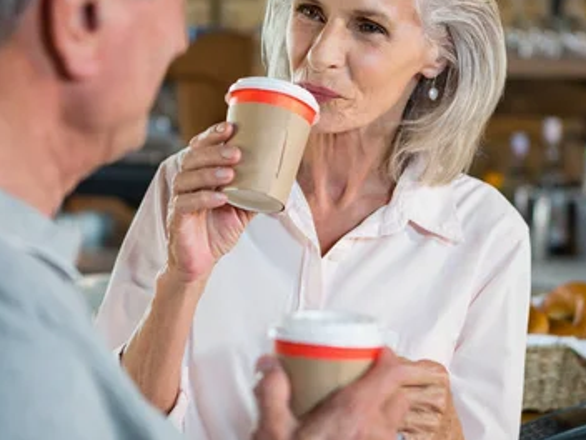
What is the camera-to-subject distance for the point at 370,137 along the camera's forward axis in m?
1.95

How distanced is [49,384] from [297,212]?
3.69ft

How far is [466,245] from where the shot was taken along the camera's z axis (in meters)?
1.84

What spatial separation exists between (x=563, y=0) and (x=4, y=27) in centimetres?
408

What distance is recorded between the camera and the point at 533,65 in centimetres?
441

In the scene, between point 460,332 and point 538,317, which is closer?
point 460,332

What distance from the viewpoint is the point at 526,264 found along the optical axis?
183 cm

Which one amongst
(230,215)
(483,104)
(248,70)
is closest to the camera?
(230,215)

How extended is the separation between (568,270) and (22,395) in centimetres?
332

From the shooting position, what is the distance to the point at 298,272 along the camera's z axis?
1.87 meters

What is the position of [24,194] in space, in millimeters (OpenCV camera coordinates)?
(-206, -20, 922)

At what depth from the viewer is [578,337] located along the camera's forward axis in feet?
7.06

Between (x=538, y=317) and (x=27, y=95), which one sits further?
(x=538, y=317)

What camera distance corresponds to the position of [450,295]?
180cm

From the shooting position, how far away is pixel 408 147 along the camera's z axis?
1.94 metres

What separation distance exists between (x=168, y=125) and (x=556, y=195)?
1.69 m

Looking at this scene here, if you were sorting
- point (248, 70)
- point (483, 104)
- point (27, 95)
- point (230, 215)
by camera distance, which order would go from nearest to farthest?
1. point (27, 95)
2. point (230, 215)
3. point (483, 104)
4. point (248, 70)

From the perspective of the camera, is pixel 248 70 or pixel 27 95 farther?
pixel 248 70

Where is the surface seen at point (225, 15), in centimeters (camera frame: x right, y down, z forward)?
(-30, -92, 541)

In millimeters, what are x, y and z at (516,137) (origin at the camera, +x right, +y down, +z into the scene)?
(845, -311, 4508)

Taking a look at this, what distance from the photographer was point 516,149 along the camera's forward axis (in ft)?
14.6

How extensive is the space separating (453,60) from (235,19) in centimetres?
351

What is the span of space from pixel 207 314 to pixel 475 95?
573mm
